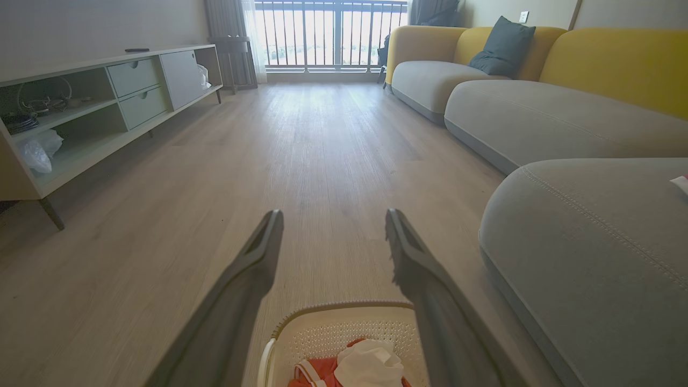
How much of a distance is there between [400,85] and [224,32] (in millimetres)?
2038

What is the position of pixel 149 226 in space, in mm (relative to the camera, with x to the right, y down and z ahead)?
(-672, 142, 904)

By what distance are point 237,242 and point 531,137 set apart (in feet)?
3.76

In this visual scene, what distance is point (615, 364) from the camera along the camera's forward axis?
34.0cm

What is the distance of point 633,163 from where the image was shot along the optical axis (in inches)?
19.84

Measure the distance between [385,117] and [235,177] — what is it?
1.26m

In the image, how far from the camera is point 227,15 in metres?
2.80

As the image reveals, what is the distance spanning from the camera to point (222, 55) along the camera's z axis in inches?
105.14

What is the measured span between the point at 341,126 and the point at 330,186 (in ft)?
2.73

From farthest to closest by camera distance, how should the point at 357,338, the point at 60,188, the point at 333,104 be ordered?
the point at 333,104 → the point at 60,188 → the point at 357,338

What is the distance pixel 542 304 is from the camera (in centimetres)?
47.9

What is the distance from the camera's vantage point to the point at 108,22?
147.8cm

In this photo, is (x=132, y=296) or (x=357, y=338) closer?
(x=357, y=338)

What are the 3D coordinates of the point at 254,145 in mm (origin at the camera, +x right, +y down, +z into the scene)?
(-513, -237, 1546)

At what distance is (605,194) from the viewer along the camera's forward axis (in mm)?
433

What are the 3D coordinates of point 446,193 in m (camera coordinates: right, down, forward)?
(0.431, 0.033, 1.090)

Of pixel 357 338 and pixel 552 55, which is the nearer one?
pixel 357 338

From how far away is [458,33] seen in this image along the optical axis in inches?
92.41

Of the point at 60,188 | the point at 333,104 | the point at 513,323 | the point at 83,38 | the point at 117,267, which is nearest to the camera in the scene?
the point at 513,323

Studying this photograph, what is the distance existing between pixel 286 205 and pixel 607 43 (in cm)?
167.1

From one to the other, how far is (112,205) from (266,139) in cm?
84.1

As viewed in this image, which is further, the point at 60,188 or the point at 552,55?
the point at 552,55

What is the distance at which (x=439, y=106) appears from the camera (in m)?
1.73
